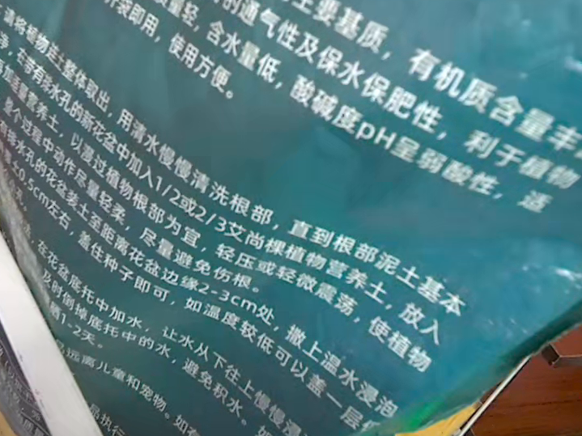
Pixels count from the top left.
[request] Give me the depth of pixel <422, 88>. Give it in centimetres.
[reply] 9.6 cm
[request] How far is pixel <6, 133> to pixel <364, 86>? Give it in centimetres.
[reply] 12.0 cm
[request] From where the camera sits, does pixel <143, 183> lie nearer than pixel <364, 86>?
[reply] no
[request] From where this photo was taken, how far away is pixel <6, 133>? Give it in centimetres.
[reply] 16.2 cm
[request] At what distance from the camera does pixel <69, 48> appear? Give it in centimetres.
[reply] 13.9 cm
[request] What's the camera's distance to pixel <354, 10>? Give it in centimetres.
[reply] 9.8 cm
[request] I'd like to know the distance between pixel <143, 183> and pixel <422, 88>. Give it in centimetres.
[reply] 7.3 cm
